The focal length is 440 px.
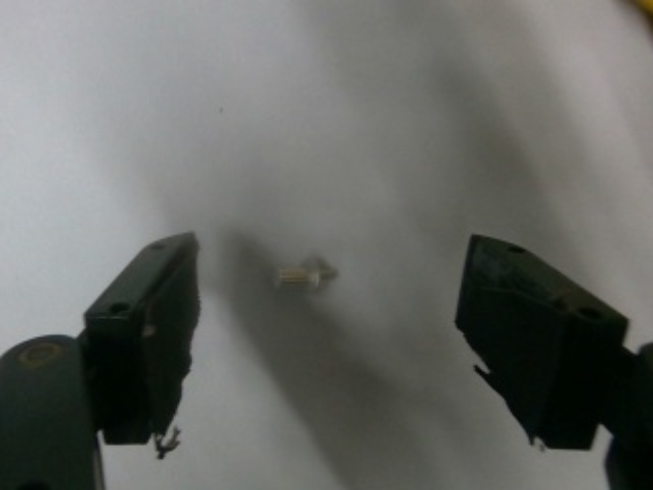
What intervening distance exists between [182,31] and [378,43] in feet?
0.158

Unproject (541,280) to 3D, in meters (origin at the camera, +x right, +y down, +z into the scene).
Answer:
(0.036, 0.006, 0.079)

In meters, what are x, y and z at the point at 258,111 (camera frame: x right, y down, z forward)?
(-0.017, -0.034, 0.110)

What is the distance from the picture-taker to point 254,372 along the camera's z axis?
0.404 ft

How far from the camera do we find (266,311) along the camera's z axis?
0.120 m

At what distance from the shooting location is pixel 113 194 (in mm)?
109

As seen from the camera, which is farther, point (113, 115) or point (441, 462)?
point (441, 462)

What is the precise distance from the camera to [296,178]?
0.376ft

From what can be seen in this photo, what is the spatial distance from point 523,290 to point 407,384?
2.35 inches

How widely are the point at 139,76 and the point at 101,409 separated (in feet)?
0.258

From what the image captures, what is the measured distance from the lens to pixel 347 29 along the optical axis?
10.9cm

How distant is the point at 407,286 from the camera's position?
0.124m

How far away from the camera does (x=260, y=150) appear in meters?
0.112

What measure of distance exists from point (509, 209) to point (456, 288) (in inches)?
1.00

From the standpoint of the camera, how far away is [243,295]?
0.389ft

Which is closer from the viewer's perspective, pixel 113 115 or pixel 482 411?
pixel 113 115

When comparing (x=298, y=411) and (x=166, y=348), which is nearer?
(x=166, y=348)

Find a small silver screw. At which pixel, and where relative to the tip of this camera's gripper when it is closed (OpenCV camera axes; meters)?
(307, 274), offset (-0.003, -0.001, 0.007)
